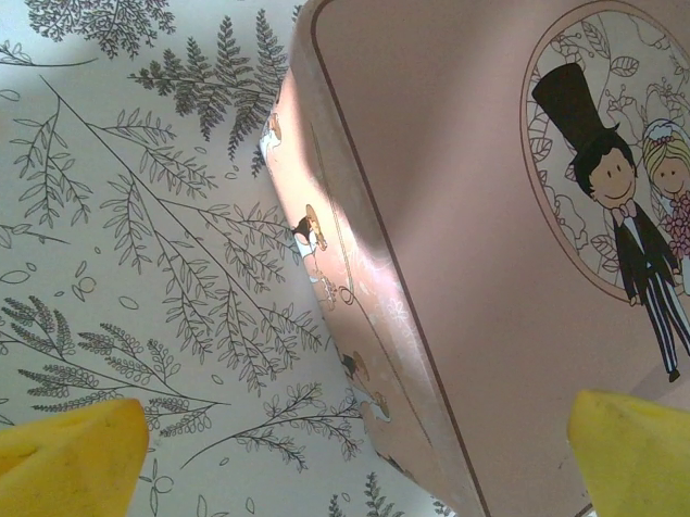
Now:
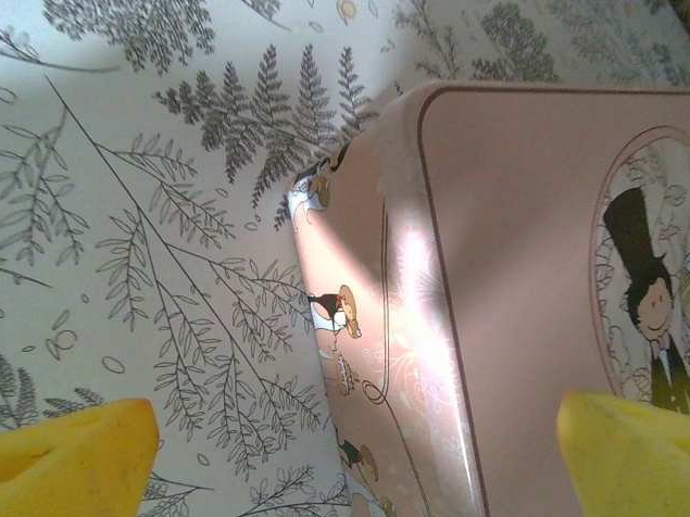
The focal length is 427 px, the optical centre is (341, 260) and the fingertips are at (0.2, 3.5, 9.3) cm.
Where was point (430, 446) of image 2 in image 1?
[385, 320]
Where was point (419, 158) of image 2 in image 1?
[317, 57]
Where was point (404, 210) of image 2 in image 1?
[316, 109]
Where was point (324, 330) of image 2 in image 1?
[307, 256]
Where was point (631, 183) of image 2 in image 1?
[564, 58]
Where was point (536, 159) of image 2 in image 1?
[444, 45]
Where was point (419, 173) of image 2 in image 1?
[319, 71]
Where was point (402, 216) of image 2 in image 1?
[317, 117]
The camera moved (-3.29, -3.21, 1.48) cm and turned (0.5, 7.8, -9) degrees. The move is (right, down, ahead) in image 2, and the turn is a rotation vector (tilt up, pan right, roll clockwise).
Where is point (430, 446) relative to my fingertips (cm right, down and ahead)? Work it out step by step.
In image 1: (385, 320)
Lens distortion: small
Corrected for the turn = (385, 320) rotated by (-0.5, -7.8, 9) degrees = (317, 325)
Parallax in y = 325 - 446 = -121 px
Pixels from centre = 325 - 260 = 65 px
Depth = (focal length * move down - pixels from centre * move ahead) / parallax = (427 * (-3.21) - 65 * 1.48) / (-121) = (-1370.67 - 96.2) / (-121) = -1466.87 / (-121) = 12.1 cm
Right of the camera = (x - centre x) * depth / focal length = (430 - 341) * 12.1 / 427 = 2.5 cm
Down from the camera = (y - centre y) * depth / focal length = (446 - 260) * 12.1 / 427 = 5.3 cm
From the fingertips = (right, down, depth) - fingertips = (2.5, 5.3, 12.1) - (0.2, 3.5, 9.3) = (2.3, 1.8, 2.8) cm
Between the fingers? no
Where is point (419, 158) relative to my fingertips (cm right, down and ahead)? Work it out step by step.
In image 1: (317, 57)
Lens distortion: small
Corrected for the turn = (317, 57) rotated by (-0.5, -7.8, 9) degrees = (291, 53)
Parallax in x = 291 - 419 = -128 px
Pixels from centre = 291 - 341 = -50 px
Depth = (focal length * move right - pixels from centre * move ahead) / parallax = (427 * (-3.29) - (-50) * 1.48) / (-128) = (-1404.83 - (-74)) / (-128) = -1330.83 / (-128) = 10.4 cm
Right of the camera = (x - centre x) * depth / focal length = (419 - 341) * 10.4 / 427 = 1.9 cm
Down from the camera = (y - centre y) * depth / focal length = (158 - 260) * 10.4 / 427 = -2.5 cm
From the fingertips = (right, down, depth) - fingertips = (1.9, -2.5, 10.4) - (0.2, 3.5, 9.3) = (1.7, -6.0, 1.1) cm
Between the fingers? no
